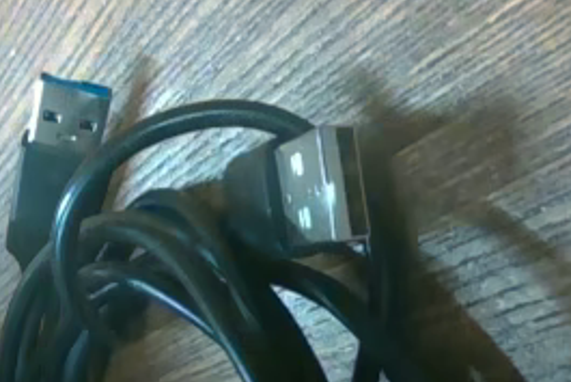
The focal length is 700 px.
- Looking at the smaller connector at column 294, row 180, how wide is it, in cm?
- I'd say 1.4 cm.
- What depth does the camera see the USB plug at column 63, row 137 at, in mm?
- Close to 127 mm.
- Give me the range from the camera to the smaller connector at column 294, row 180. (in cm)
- I'd estimate 8.7 cm.
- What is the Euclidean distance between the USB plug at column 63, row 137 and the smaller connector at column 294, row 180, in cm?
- roughly 6.1 cm
